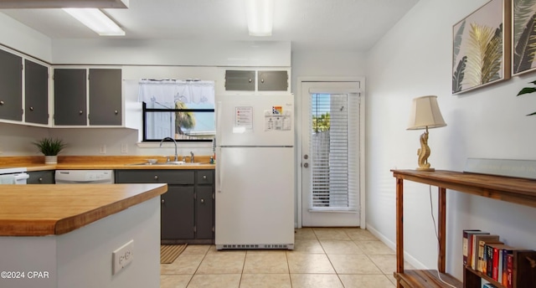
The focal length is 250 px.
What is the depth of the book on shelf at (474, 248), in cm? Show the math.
Endpoints: (487, 232), (472, 268)
True span ~ 22.7 cm
Apparent span = sqrt((487 - 472)**2 + (268 - 232)**2) = 39 px
Distance from the camera = focal length * true span / apparent span = 250 * 22.7 / 39 = 145.5 cm
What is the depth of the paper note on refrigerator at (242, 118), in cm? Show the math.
Endpoints: (242, 106), (242, 132)
True span ~ 29.9 cm
Apparent span = 132 - 106 = 26 px
Distance from the camera = focal length * true span / apparent span = 250 * 29.9 / 26 = 287.5 cm
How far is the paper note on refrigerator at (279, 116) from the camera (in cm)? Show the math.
Endpoints: (264, 118), (291, 118)
True span ~ 30.5 cm
Apparent span = 291 - 264 = 27 px
Distance from the camera = focal length * true span / apparent span = 250 * 30.5 / 27 = 282.4 cm
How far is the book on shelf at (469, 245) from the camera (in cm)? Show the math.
Endpoints: (475, 229), (464, 264)
True span ~ 22.5 cm
Apparent span = sqrt((475 - 464)**2 + (264 - 229)**2) = 37 px
Distance from the camera = focal length * true span / apparent span = 250 * 22.5 / 37 = 152.0 cm
